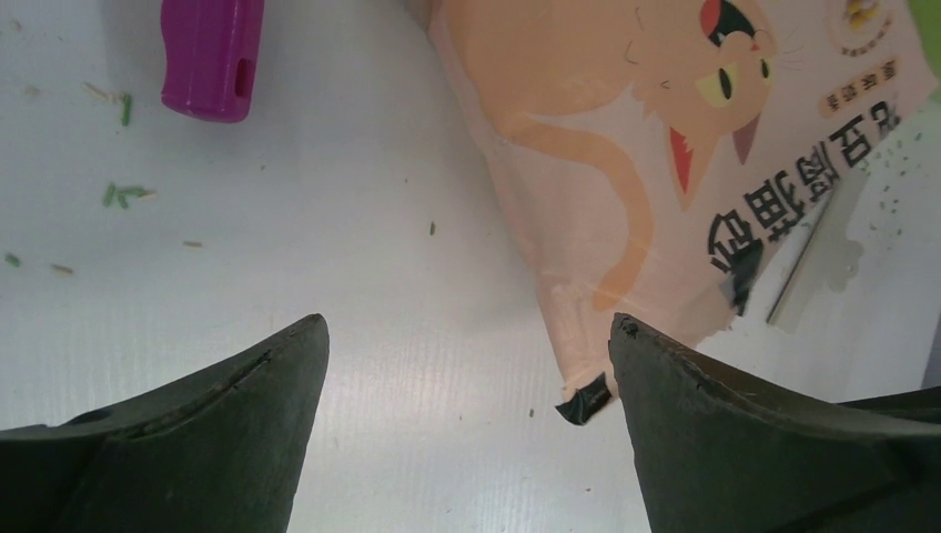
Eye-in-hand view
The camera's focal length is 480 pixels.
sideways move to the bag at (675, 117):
right 8.5 centimetres
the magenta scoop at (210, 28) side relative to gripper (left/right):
left
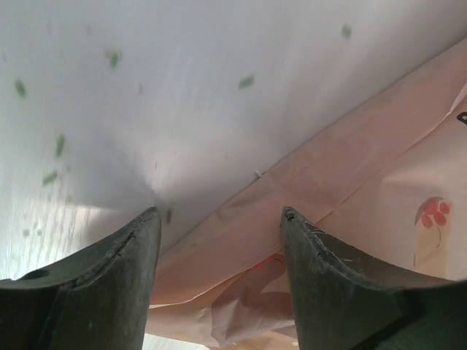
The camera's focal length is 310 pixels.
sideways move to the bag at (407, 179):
right 8.6 centimetres
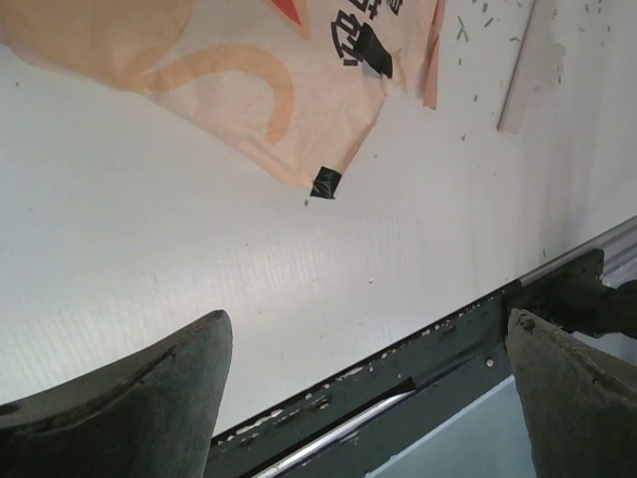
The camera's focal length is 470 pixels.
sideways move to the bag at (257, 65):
left 5.8 centimetres
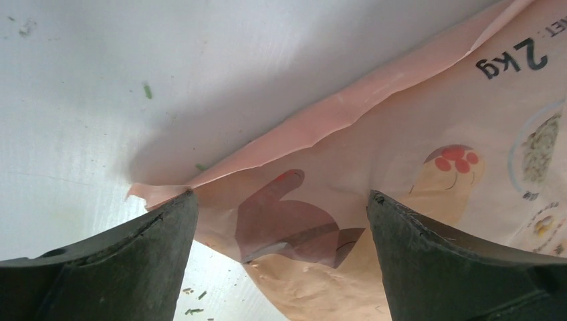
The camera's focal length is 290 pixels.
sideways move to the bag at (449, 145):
right 9.3 centimetres
